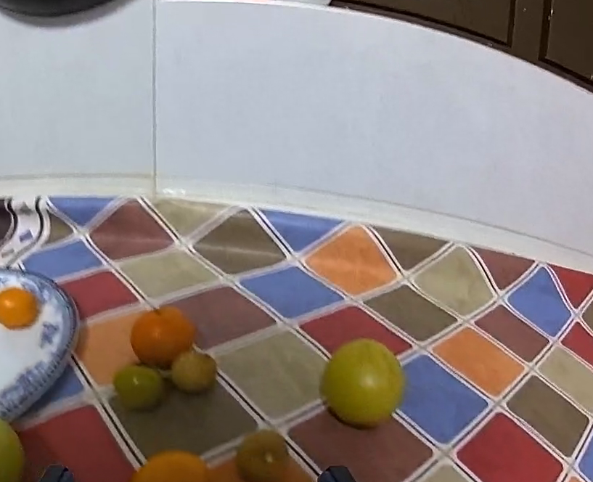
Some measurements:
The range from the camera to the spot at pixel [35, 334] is 27.4 cm.
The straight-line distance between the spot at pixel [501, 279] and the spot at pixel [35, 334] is 44.1 cm.
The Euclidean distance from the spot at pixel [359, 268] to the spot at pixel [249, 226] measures 11.3 cm.
